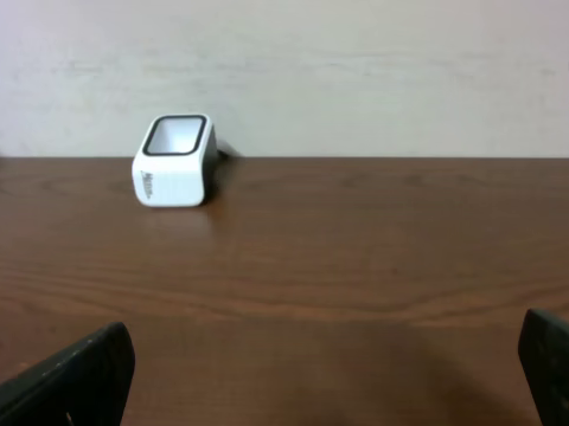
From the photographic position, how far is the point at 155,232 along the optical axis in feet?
1.500

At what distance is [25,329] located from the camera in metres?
0.342

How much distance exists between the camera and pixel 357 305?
0.330 m

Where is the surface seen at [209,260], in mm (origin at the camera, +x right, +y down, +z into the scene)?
(-76, 49, 402)

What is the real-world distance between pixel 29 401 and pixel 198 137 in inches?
18.04

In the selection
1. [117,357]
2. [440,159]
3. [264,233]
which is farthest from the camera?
[440,159]

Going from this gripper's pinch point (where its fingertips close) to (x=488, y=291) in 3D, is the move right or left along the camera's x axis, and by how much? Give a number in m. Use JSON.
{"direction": "right", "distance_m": 0.175}

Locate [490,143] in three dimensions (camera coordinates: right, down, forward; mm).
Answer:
(312, -105, 555)

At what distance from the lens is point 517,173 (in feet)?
1.697

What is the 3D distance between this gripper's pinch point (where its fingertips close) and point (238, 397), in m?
0.200

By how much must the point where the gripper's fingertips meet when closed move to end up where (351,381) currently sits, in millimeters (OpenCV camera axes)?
(40, 85, 174)

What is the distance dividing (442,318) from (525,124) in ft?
1.259

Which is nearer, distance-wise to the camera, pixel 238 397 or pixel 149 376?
pixel 238 397

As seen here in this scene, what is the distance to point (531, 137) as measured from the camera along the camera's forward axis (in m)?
0.540

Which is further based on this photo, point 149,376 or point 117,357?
point 149,376

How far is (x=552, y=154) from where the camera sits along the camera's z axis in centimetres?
54.8

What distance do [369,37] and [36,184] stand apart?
1.722 ft

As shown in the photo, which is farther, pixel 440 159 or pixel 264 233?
pixel 440 159

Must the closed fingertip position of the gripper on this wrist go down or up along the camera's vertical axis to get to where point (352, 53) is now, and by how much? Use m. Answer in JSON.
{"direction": "up", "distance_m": 0.255}

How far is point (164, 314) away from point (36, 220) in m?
0.270

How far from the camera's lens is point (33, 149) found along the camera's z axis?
2.251 feet

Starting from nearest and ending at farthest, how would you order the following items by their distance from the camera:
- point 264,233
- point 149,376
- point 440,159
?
point 149,376
point 264,233
point 440,159

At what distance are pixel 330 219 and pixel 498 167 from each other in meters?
0.285

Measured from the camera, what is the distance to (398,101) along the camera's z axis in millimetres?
545

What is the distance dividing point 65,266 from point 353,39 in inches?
17.41

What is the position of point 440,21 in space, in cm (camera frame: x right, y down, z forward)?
(20.5, -25.1, 48.4)

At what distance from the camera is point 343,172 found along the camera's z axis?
1.832ft
